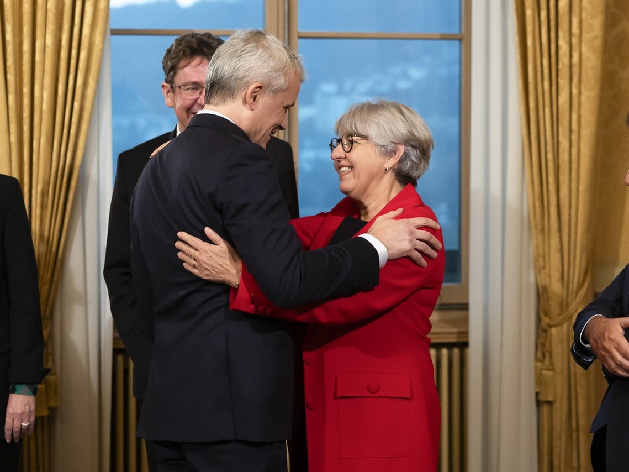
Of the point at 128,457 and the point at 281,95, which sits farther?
the point at 128,457

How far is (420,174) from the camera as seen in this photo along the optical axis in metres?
2.46

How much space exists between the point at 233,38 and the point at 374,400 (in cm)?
95

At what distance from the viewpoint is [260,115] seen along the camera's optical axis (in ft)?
6.99

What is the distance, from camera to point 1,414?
2.72 metres

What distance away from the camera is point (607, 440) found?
2.32 meters

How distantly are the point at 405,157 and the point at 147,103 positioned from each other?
1.86 m

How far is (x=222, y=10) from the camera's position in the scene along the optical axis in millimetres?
4003

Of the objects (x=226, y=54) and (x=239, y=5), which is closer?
(x=226, y=54)

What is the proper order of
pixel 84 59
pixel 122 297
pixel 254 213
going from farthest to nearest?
pixel 84 59, pixel 122 297, pixel 254 213

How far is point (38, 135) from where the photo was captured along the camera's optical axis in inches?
139

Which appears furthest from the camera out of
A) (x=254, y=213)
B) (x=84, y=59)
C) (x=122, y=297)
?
(x=84, y=59)

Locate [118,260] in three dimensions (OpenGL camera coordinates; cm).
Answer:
(-62, -8, -288)

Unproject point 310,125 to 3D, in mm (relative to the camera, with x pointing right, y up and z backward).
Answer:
(-17, 495, -4076)

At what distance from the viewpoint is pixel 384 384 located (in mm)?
2286

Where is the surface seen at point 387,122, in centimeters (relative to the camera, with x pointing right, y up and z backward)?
(19, 30, -242)

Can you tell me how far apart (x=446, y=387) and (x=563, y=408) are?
0.49 m

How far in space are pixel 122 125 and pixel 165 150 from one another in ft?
6.43

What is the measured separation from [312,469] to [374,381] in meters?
0.28

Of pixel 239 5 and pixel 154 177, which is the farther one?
pixel 239 5

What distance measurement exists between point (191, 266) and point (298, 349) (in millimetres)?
542

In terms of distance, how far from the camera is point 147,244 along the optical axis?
2.11 metres

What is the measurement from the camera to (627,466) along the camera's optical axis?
7.31 ft
